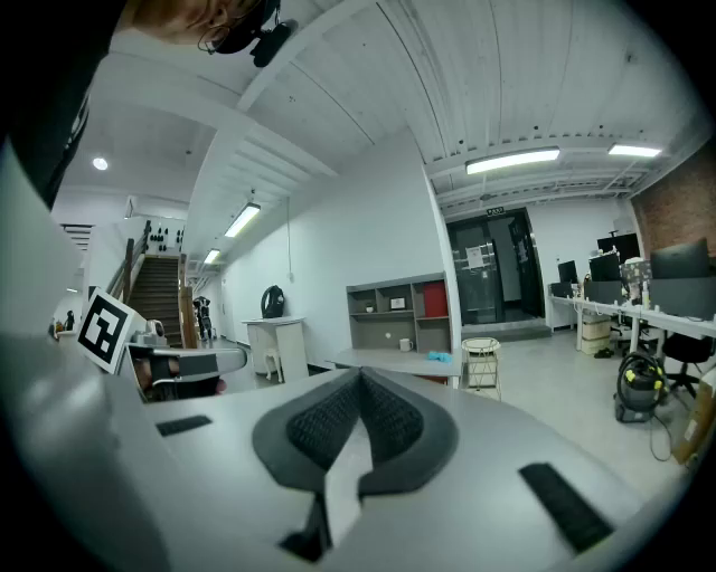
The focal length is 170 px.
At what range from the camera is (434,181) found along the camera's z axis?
2.361 metres

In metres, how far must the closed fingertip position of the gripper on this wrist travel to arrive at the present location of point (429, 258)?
1.370

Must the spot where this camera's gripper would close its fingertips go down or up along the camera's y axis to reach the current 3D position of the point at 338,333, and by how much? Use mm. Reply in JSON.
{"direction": "down", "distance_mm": 487}

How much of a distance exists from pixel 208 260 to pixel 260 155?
3.455 m

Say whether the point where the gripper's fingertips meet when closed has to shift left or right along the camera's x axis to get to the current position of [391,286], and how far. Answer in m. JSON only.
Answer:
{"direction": "right", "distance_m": 0.235}

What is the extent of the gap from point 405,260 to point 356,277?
53.3 cm

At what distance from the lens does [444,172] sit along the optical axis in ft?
6.146

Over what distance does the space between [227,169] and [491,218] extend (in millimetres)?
5108

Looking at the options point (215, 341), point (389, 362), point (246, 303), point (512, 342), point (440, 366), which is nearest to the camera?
point (440, 366)

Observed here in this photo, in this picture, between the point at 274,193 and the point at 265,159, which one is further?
the point at 274,193

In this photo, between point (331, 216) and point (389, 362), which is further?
point (331, 216)

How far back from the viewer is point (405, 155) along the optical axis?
1423 mm

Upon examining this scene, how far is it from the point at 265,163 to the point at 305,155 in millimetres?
677

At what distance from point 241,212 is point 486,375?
377.9cm

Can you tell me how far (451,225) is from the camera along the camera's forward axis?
12.095ft

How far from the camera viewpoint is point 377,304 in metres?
1.431

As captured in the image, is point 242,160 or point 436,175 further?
point 436,175

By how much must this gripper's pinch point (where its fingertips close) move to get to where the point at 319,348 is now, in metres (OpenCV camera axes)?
(-0.546, 0.732, 1.893)

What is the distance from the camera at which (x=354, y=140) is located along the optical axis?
60.80 inches

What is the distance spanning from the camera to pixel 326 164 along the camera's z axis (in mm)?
1699

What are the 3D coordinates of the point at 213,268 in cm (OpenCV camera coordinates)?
(-483.6, -54.2, 434.2)

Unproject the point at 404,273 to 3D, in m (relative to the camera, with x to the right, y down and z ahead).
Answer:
(0.356, -0.108, 1.438)

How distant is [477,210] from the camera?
9.624ft

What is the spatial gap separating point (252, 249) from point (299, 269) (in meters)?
1.736

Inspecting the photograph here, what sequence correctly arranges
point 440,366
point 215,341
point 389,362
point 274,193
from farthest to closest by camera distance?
1. point 215,341
2. point 274,193
3. point 389,362
4. point 440,366

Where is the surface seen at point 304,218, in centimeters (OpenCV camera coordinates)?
(-81.1, -93.0, 216.6)

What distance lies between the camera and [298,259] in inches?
87.45
